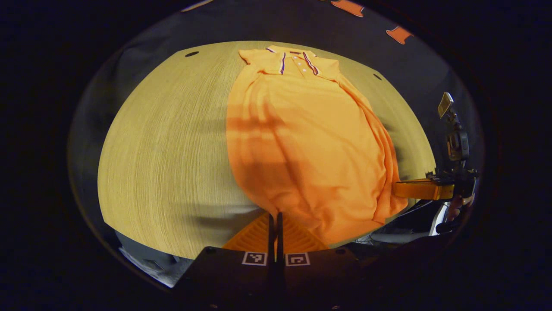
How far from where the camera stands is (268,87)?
0.241 metres

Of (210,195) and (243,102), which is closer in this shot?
(210,195)

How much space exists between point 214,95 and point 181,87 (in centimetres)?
11.2

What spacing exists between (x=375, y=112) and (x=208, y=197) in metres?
0.415

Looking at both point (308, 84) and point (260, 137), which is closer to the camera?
point (260, 137)

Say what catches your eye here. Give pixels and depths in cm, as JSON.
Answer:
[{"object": "bottom hem", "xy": [345, 229], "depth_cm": 15.6}]

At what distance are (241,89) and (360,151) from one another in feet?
0.837

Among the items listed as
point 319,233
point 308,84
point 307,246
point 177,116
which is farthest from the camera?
point 308,84

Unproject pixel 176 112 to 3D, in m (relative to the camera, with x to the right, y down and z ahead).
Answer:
(-0.186, -0.096, 0.194)

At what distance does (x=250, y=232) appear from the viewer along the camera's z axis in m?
0.105

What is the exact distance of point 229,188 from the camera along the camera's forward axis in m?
0.164

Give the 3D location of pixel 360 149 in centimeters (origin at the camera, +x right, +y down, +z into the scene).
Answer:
(14.9, -1.7, 21.2)

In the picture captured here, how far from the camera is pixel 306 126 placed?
21.5 centimetres

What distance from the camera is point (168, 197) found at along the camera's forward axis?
0.144 metres

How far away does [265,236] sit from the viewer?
0.100 m

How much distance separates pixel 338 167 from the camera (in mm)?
194

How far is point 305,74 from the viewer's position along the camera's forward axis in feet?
0.920

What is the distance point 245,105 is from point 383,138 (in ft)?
0.919
